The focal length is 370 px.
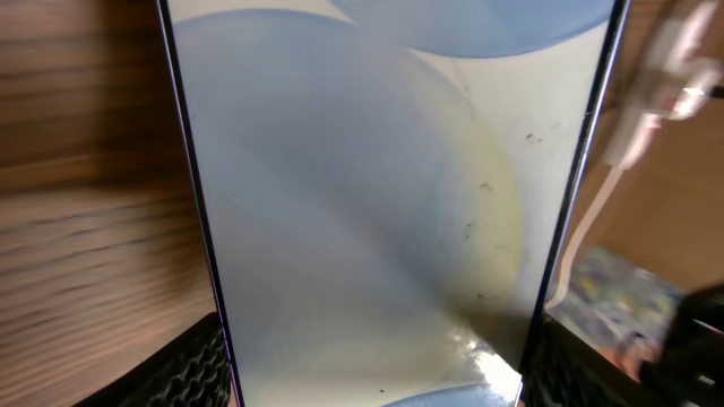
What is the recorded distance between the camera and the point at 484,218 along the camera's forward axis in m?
0.077

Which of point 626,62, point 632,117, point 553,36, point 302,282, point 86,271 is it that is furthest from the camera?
point 632,117

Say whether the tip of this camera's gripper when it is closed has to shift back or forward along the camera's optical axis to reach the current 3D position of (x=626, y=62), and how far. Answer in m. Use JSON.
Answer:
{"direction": "forward", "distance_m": 0.246}

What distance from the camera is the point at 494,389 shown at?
0.096 m

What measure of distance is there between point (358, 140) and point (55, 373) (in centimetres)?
12.1

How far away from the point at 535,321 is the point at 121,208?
0.113 meters

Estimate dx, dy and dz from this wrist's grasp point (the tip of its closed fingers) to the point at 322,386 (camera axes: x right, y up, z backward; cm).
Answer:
(-1.0, -1.4, -0.1)

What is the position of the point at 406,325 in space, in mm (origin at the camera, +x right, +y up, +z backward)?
(11, -29, -88)

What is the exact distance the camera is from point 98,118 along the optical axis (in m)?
0.087

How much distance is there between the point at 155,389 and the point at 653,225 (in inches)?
40.50

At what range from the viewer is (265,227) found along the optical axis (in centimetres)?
7.7

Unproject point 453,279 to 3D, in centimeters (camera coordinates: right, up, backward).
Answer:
(2.0, -1.7, -8.2)

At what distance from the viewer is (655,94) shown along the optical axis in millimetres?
392

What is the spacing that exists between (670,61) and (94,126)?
1.600 feet

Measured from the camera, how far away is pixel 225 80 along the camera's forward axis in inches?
2.58

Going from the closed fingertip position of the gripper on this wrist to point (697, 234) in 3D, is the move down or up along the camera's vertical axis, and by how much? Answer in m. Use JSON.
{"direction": "down", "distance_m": 0.031}

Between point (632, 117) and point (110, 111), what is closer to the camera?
point (110, 111)

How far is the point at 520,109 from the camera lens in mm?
68

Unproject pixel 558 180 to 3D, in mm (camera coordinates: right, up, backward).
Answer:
(39, 5, -73)

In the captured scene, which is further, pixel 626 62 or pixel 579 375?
pixel 626 62

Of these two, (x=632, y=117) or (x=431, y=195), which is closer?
(x=431, y=195)

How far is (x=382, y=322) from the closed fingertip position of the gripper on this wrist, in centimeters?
1.1

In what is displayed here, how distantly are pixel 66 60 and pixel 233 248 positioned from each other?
5.4cm

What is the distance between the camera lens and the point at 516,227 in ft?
0.254

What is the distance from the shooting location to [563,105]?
68 millimetres

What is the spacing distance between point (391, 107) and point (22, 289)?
106 mm

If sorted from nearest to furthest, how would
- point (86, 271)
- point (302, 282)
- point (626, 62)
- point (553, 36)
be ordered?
point (553, 36) < point (302, 282) < point (86, 271) < point (626, 62)
